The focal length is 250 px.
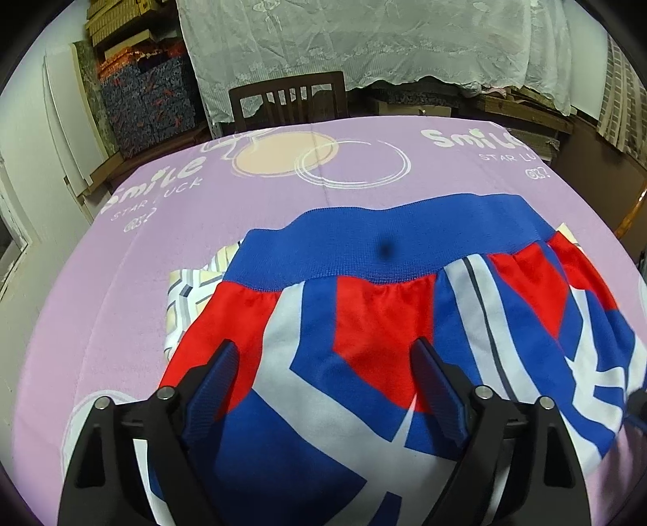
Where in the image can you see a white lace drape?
[364,41]

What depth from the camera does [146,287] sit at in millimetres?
188

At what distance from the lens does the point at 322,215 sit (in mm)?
148

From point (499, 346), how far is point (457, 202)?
0.317ft

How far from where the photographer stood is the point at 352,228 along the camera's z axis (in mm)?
140

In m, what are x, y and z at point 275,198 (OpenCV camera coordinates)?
(-0.053, -0.082, 0.255)

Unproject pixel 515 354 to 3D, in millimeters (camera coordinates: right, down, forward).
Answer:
(90, 38, 88)

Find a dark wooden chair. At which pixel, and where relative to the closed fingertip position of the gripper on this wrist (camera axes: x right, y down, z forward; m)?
(287, 99), offset (-0.123, -0.615, 0.538)

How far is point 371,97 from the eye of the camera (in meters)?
0.884

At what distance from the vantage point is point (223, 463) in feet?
0.247

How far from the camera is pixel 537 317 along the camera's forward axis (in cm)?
9.4

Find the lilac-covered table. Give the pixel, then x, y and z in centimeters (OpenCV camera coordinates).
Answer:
[121,283], at (-21.0, 0.9, 19.4)

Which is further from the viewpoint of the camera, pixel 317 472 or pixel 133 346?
pixel 133 346

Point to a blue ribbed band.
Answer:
(384,247)

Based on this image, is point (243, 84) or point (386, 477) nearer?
point (386, 477)

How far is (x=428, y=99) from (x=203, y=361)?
1.200 meters

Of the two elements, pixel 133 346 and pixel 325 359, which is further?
pixel 133 346

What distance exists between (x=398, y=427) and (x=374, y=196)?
8.40 inches

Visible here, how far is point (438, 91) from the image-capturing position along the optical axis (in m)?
0.776

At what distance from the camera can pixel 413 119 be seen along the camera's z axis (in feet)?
1.316

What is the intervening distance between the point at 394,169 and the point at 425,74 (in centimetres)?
87.0
